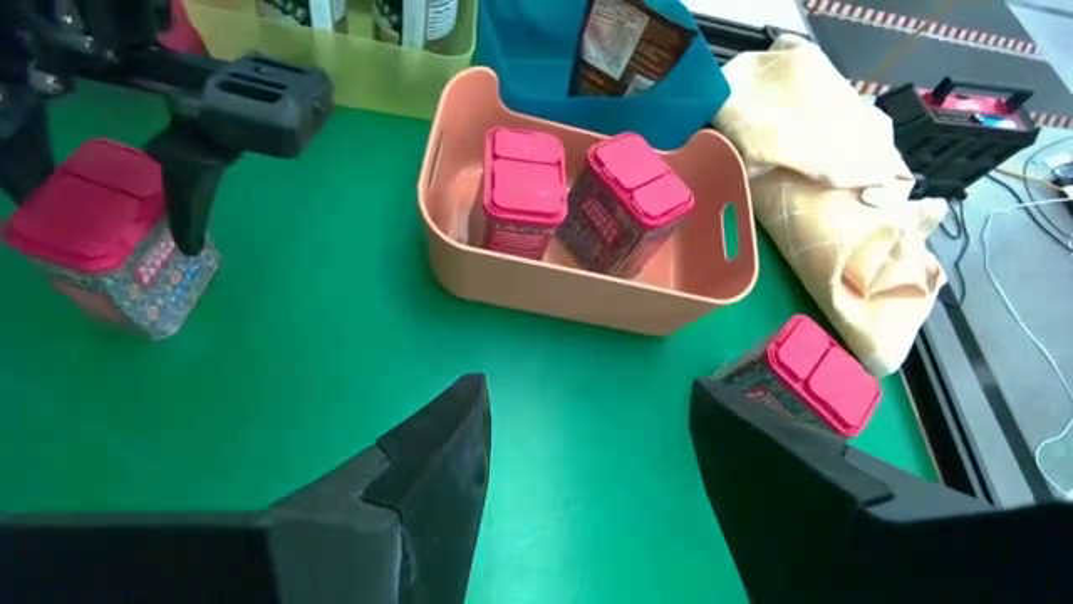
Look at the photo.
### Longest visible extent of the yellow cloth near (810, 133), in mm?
276mm

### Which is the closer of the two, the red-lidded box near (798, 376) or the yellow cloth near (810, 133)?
The red-lidded box

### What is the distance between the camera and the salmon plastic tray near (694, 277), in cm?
38.7cm

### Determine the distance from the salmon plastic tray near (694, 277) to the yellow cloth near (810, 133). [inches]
6.7in

